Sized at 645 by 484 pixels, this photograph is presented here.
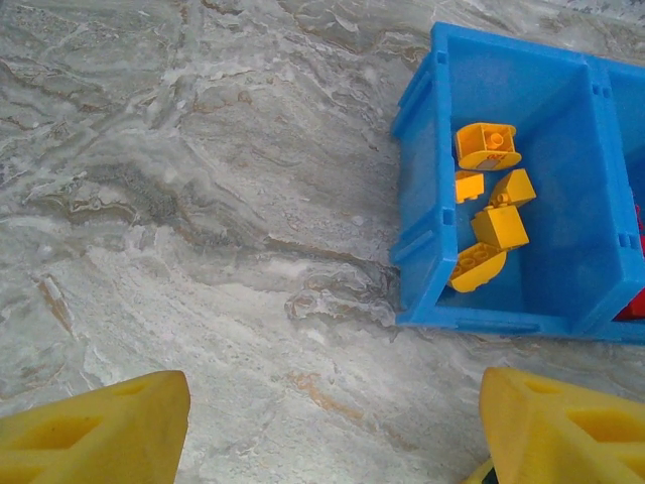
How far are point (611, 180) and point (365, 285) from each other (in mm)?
215

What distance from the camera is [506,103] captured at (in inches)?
15.30

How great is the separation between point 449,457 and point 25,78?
50.7 cm

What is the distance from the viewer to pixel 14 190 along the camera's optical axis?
0.328 m

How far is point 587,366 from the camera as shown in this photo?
383 mm

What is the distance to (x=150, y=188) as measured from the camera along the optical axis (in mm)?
351

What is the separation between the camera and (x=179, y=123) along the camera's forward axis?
37.4cm

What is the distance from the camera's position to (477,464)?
337 mm

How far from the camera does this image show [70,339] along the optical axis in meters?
0.305

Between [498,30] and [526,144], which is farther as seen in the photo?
[498,30]

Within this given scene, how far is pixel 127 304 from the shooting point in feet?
1.050

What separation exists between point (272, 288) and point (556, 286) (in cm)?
25.0

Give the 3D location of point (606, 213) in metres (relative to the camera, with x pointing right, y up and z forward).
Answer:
(0.216, 0.023, 0.303)

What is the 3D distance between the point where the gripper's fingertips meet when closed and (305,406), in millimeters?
252

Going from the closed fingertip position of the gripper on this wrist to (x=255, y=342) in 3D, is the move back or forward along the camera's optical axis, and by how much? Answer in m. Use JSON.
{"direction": "forward", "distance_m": 0.238}

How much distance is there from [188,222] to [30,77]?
20.2 centimetres

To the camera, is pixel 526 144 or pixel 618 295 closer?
pixel 618 295

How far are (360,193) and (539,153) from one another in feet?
0.596

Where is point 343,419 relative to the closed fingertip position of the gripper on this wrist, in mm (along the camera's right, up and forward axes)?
(12, -112, 234)

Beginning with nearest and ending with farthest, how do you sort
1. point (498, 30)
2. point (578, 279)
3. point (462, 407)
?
point (578, 279), point (462, 407), point (498, 30)

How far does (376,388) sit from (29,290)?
29.2 centimetres

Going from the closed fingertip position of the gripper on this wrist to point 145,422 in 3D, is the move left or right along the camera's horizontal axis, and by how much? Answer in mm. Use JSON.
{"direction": "left", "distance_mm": 36}

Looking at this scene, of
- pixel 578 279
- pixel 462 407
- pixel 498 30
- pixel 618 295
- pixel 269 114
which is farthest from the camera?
pixel 498 30

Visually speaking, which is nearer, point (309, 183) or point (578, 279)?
point (578, 279)

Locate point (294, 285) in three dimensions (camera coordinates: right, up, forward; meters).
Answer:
(-0.029, -0.038, 0.351)

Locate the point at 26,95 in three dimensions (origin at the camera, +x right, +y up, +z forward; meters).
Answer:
(-0.272, 0.133, 0.354)

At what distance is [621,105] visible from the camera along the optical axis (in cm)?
38.0
